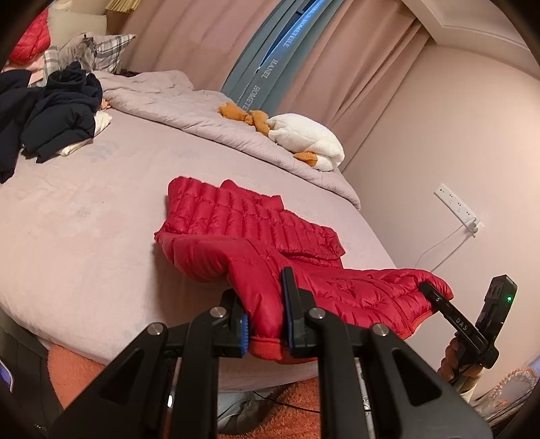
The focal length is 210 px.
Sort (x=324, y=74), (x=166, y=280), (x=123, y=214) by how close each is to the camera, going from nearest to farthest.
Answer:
(x=166, y=280) < (x=123, y=214) < (x=324, y=74)

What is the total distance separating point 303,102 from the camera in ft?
4.727

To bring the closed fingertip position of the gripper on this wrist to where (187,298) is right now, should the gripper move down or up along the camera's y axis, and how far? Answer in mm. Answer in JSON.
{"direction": "down", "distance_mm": 85}

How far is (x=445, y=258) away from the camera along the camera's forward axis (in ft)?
2.829

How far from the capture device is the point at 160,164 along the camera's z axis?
513 millimetres

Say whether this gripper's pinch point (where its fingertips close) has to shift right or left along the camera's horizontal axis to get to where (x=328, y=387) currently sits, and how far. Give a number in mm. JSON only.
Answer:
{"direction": "right", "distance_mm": 17}

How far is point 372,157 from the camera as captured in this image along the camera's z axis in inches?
62.56

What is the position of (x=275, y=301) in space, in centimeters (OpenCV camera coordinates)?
(0.2, 3.4, 8.4)

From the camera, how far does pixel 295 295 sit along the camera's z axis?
86 mm

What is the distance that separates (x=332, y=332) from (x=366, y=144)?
1987mm

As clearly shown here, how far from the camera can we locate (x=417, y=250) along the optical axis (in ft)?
3.464

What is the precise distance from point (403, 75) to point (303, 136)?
1.446 metres

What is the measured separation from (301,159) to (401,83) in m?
1.516

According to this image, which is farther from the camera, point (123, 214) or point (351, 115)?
point (351, 115)

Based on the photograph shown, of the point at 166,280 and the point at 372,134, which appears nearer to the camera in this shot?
the point at 166,280

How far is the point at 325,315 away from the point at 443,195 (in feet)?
4.563

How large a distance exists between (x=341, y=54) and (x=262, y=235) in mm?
1660

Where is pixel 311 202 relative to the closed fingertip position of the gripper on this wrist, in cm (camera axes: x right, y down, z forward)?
(16.8, -11.2, 71.0)

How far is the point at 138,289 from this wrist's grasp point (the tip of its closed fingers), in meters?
0.243

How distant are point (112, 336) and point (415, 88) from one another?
227.4cm

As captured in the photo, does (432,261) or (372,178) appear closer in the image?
(432,261)

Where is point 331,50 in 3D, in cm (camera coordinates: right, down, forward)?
(47.4, -131.4, 113.0)

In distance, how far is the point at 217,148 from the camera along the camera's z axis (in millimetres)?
789

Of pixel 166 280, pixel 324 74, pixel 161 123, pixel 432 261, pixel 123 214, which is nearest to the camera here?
pixel 166 280

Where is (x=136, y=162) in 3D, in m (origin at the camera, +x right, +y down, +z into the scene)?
(-0.363, -0.161, 0.462)

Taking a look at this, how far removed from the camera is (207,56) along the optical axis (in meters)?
1.087

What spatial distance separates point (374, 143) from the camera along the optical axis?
1606 millimetres
